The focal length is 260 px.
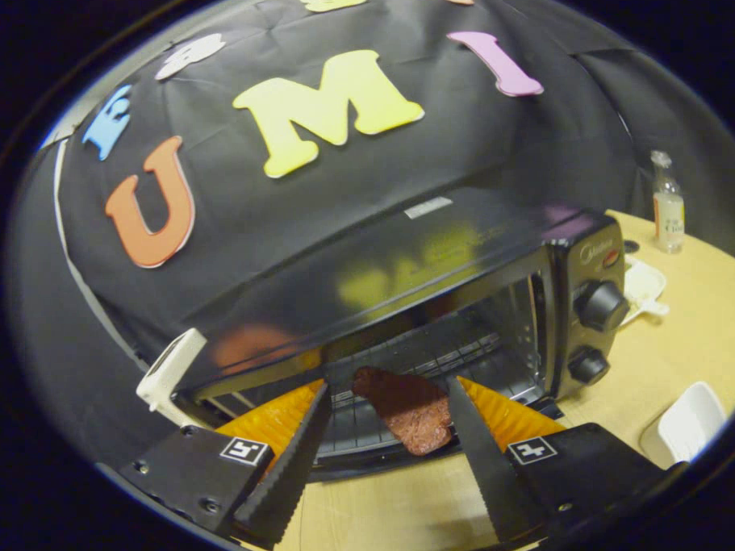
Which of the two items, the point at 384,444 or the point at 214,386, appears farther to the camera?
the point at 384,444

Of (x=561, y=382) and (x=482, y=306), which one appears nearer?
(x=561, y=382)

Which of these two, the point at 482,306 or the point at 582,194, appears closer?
the point at 482,306

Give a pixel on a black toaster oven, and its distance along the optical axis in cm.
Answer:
(435,310), 10.6 cm

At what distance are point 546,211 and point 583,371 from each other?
0.143 meters

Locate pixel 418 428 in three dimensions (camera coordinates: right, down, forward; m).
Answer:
(0.035, 0.133, 0.160)

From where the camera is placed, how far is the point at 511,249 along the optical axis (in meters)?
0.111

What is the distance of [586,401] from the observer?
150mm

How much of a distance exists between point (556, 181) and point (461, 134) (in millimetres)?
278

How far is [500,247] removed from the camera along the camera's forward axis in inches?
4.65

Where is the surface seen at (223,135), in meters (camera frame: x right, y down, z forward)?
(-0.334, -0.359, 0.430)

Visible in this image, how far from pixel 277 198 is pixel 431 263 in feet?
1.444

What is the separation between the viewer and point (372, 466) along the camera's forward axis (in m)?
0.174

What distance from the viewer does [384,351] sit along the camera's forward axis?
30.2 cm

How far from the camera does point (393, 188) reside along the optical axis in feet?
1.571

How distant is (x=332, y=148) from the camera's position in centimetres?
45.7

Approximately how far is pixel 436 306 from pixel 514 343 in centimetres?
14.4

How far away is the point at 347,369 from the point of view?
0.296m
